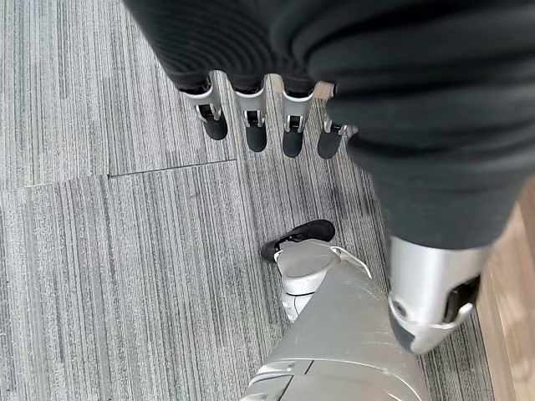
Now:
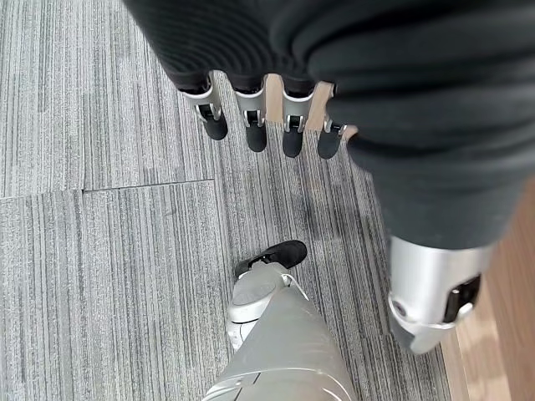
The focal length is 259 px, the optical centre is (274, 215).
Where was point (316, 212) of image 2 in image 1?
[343, 190]
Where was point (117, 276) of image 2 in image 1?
[146, 259]
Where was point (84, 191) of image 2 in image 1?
[109, 176]
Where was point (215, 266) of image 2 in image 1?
[241, 247]
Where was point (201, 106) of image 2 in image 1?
on the gripper
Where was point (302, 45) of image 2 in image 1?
on the gripper
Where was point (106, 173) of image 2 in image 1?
[130, 157]
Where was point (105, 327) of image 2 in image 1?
[138, 309]
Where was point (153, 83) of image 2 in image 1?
hidden
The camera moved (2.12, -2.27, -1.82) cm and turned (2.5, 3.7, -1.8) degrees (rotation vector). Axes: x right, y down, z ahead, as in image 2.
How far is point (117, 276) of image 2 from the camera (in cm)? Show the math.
Same point in image 1: (146, 259)
Lens distortion: small
Without the rotation = (146, 259) rotated by (-2.5, -3.7, 1.8) degrees = (122, 268)
Disparity in y = 268 − 276 = -8 px, too small to triangulate
Estimated depth ≈ 58.8 cm
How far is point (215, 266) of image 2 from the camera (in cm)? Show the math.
Same point in image 1: (241, 247)
Lens distortion: small
Without the rotation = (241, 247) rotated by (-2.5, -3.7, 1.8) degrees = (222, 258)
Disparity in y = 258 − 266 = -8 px, too small to triangulate
Estimated depth ≈ 62.0 cm
